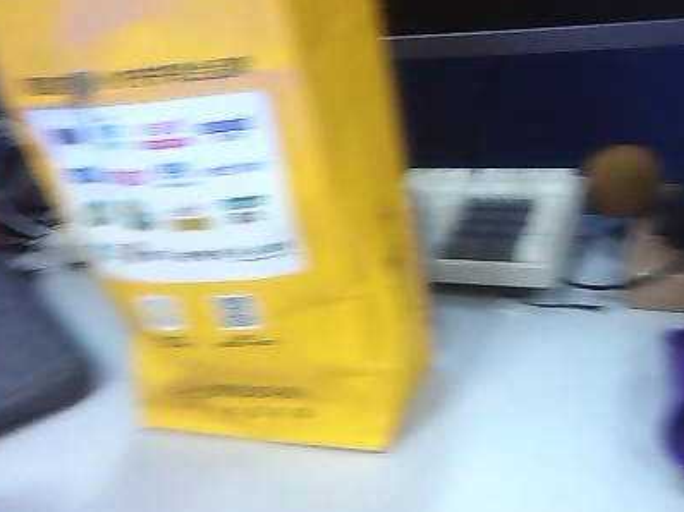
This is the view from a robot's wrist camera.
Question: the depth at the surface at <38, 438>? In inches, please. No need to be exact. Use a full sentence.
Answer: The estimated depth of the surface at <38, 438> from the camera is 19 inches.

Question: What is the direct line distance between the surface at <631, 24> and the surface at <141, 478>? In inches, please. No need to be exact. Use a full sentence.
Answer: Measured point to point, the surface at <631, 24> and the surface at <141, 478> are 16 inches apart.

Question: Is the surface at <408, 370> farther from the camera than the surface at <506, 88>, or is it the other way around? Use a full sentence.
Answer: Of the surface at <408, 370> and the surface at <506, 88>, the more remote from the camera is the surface at <506, 88>.

